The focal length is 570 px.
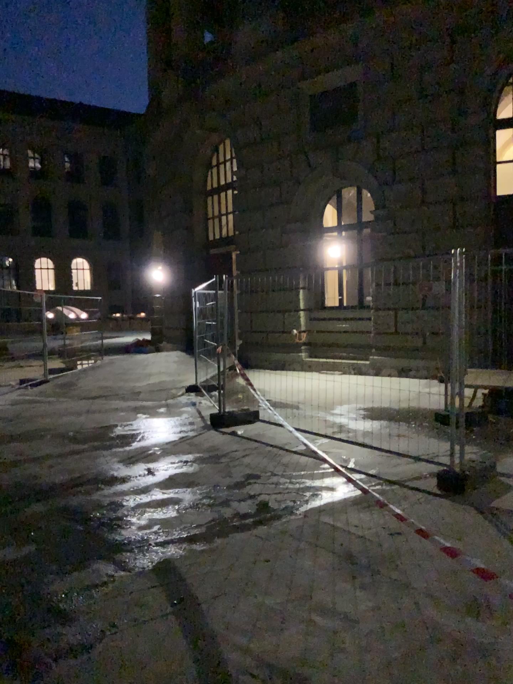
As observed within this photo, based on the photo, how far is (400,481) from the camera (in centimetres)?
475

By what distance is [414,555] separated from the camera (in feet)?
11.1

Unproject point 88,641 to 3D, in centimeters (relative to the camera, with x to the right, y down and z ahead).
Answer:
(-74, 136, 253)

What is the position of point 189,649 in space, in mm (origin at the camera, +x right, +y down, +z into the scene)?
(-285, 1365, 2469)

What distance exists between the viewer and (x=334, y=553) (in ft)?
11.2

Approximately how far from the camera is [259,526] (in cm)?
387

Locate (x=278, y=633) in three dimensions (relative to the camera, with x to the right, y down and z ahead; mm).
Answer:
(101, 1346, 2566)

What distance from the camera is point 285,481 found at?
486 cm

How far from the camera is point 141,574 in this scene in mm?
3160

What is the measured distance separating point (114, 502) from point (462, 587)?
2556 mm

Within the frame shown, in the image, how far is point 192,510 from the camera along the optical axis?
4.18m

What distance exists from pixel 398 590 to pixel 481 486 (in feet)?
6.26

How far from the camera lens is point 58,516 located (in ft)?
13.4

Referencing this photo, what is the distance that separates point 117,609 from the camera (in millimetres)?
2791
